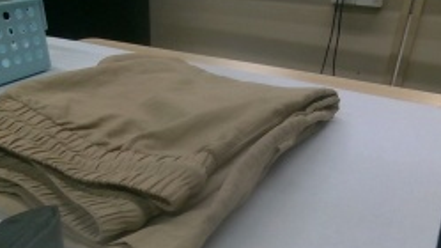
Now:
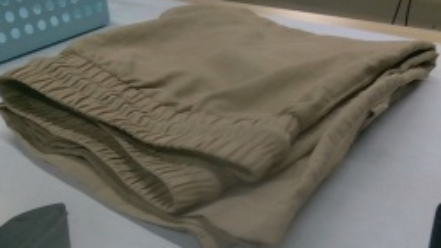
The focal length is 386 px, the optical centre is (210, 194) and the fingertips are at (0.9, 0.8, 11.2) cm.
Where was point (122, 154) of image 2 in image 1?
[54, 190]
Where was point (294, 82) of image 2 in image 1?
[214, 123]
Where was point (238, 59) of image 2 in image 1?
[166, 103]
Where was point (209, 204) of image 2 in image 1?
[133, 232]
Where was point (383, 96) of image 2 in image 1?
[288, 135]
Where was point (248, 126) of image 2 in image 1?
[170, 162]
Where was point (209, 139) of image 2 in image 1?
[133, 174]
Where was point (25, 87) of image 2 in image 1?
out of view
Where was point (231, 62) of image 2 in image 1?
[160, 106]
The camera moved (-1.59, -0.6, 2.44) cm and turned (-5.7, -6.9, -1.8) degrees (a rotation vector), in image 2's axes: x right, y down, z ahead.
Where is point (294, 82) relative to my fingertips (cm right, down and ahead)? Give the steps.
Same point in image 1: (214, 123)
Lens distortion: small
With the camera's turn undone = (214, 123) rotated by (5.7, 6.9, 1.8) degrees = (264, 82)
Shift in x = 264 - 294 = -30 px
Pixels from centre = 264 - 210 = 54 px
Depth = (focal length * move right - pixels from centre * move ahead) / shift = (386 * (-1.59) - 54 * 2.44) / (-30) = (-613.74 - 131.76) / (-30) = -745.5 / (-30) = 24.9 cm
Right of the camera = (x - centre x) * depth / focal length = (294 - 210) * 24.9 / 386 = 5.4 cm
Down from the camera = (y - centre y) * depth / focal length = (82 - 194) * 24.9 / 386 = -7.2 cm
From the fingertips = (right, down, depth) - fingertips = (5.4, -7.2, 24.9) - (0.9, 0.8, 11.2) = (4.5, -8.0, 13.7) cm
If I closed now, would that point be between the fingertips? no
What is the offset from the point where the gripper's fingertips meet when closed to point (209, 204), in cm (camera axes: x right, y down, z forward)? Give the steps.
Same point in image 1: (133, 232)
Lens distortion: small
With the camera's turn undone = (133, 232) rotated by (5.7, 6.9, 1.8) degrees = (180, 191)
Shift in x = 180 - 209 = -29 px
Pixels from centre = 180 - 210 = -30 px
Depth = (focal length * move right - pixels from centre * move ahead) / shift = (386 * (-1.59) - (-30) * 2.44) / (-29) = (-613.74 - (-73.2)) / (-29) = -540.54 / (-29) = 18.6 cm
Right of the camera = (x - centre x) * depth / focal length = (209 - 210) * 18.6 / 386 = 0.0 cm
Down from the camera = (y - centre y) * depth / focal length = (204 - 194) * 18.6 / 386 = 0.5 cm
From the fingertips = (right, down, depth) - fingertips = (0.0, 0.5, 18.6) - (0.9, 0.8, 11.2) = (-0.9, -0.3, 7.4) cm
If I closed now, would that point be between the fingertips? no
